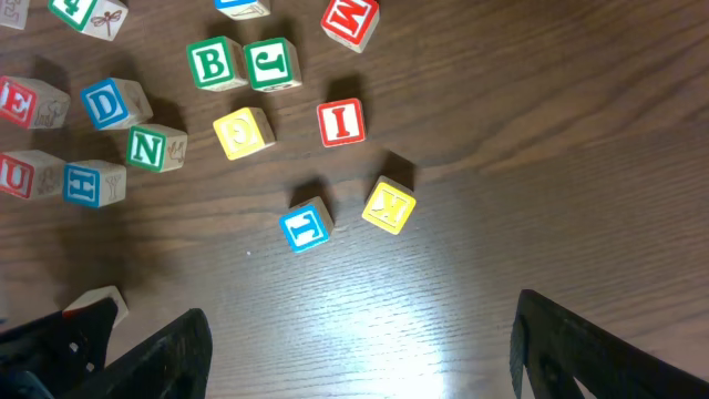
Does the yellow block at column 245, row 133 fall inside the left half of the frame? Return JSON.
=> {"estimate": "yes"}
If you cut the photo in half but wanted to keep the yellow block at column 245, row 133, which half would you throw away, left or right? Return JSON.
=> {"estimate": "right"}
